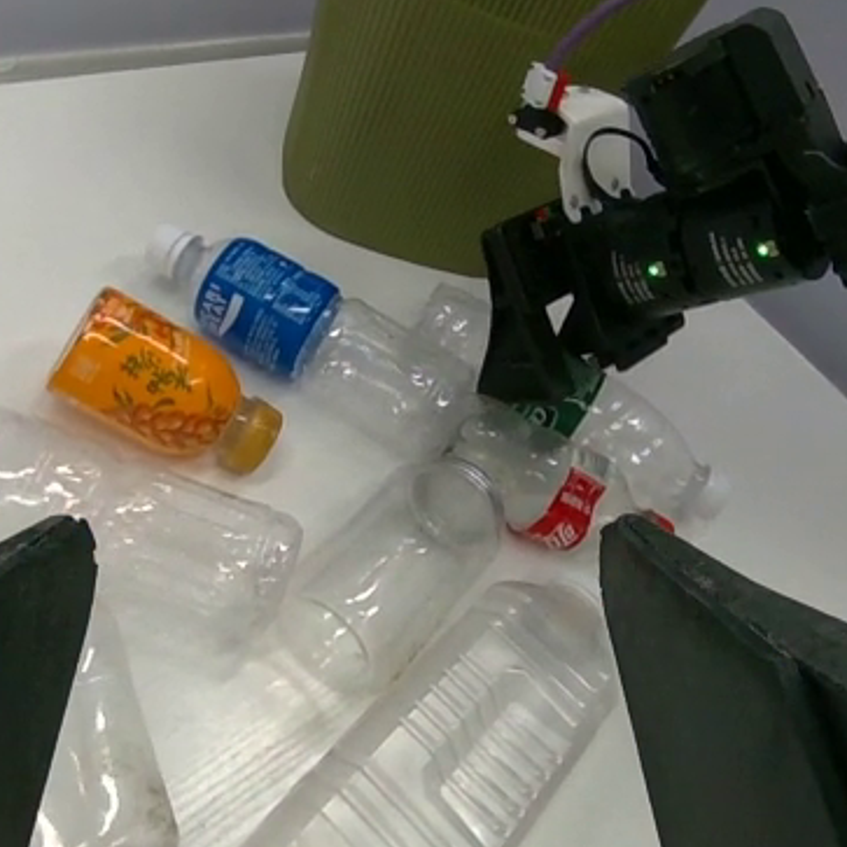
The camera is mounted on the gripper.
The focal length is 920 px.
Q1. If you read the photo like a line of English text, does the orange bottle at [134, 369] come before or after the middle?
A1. Before

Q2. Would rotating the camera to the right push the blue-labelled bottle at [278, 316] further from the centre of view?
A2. Yes

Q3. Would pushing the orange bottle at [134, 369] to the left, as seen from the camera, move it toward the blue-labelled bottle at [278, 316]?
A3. No

